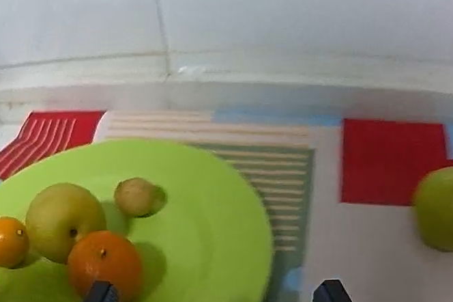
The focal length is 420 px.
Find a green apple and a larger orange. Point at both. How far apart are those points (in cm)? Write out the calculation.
Green apple: at (450, 196), depth: about 21.1 cm
Larger orange: at (101, 255), depth: about 20.9 cm
Gap across the image: about 19.3 cm
Depth gap = 21.1 - 20.9 = 0.2 cm
Straight-line distance = sqrt(gap across the image^2 + depth gap^2) = sqrt(19.3^2 + 0.2^2) = 19.3 cm
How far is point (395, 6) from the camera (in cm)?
28.1
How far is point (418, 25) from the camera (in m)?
0.29
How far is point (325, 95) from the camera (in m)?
0.33
